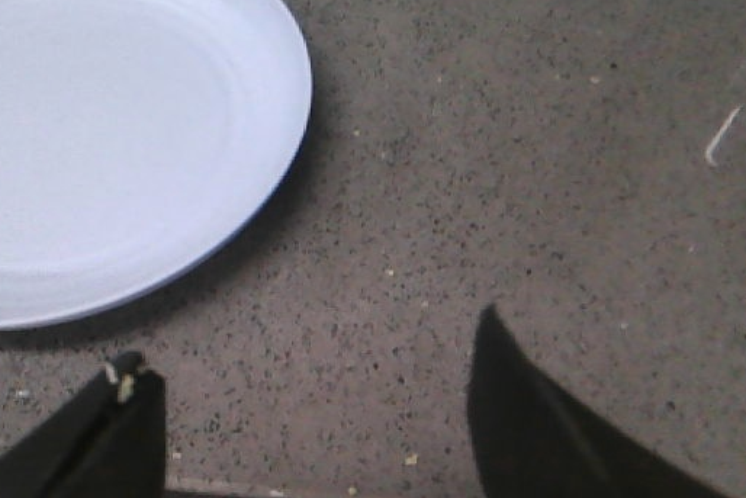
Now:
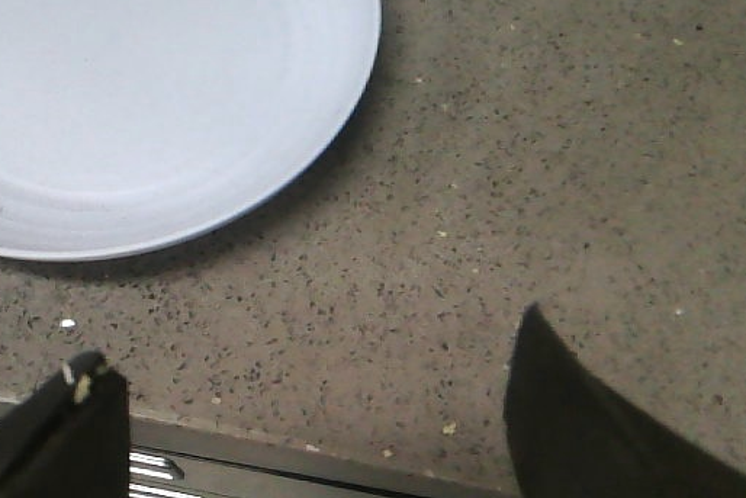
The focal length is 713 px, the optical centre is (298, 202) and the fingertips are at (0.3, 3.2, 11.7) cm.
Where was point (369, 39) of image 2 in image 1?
[302, 100]
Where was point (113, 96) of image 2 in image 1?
[62, 171]
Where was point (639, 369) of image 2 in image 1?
[591, 384]
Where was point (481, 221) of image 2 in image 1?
[426, 257]
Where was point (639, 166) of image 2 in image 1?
[571, 194]
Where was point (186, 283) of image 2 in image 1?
[141, 343]
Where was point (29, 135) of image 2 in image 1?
out of view
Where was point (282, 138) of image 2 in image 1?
[227, 195]
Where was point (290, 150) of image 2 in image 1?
[236, 205]
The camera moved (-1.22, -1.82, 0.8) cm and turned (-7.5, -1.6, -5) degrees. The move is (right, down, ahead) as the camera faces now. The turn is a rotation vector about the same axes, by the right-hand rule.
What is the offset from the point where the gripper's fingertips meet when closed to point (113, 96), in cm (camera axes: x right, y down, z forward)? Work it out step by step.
Match in image 1: (62, 171)
Lens distortion: small
With the camera's turn undone = (62, 171) rotated by (7.5, 1.6, 5) degrees = (88, 57)
Disparity in y = 57 - 96 = -39 px
Pixels from centre = 57 - 202 = -145 px
Depth = (focal length × move down - pixels from centre × move ahead) / disparity = (713 × (-1.82) - (-145) × 0.8) / (-39) = (-1297.66 - (-116)) / (-39) = -1181.66 / (-39) = 30.3 cm
Right of the camera = (x - centre x) × depth / focal length = (113 - 298) × 30.3 / 713 = -7.9 cm
Down from the camera = (y - centre y) × depth / focal length = (96 - 202) × 30.3 / 713 = -4.5 cm
From the fingertips = (right, down, depth) - fingertips = (-7.9, -4.5, 30.3) - (0.3, 3.2, 11.7) = (-8.2, -7.7, 18.6) cm
Is that point where the fingertips would close? no
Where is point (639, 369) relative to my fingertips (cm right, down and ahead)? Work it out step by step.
Match in image 1: (591, 384)
Lens distortion: small
With the camera's turn undone = (591, 384) rotated by (7.5, 1.6, 5) degrees = (594, 314)
Disparity in y = 314 - 369 = -55 px
Pixels from centre = 314 - 202 = 112 px
Depth = (focal length × move down - pixels from centre × move ahead) / disparity = (713 × (-1.82) - 112 × 0.8) / (-55) = (-1297.66 - 89.6) / (-55) = -1387.26 / (-55) = 25.2 cm
Right of the camera = (x - centre x) × depth / focal length = (639 - 298) × 25.2 / 713 = 12.1 cm
Down from the camera = (y - centre y) × depth / focal length = (369 - 202) × 25.2 / 713 = 5.9 cm
From the fingertips = (right, down, depth) - fingertips = (12.1, 5.9, 25.2) - (0.3, 3.2, 11.7) = (11.8, 2.7, 13.5) cm
Is that point where the fingertips would close? no
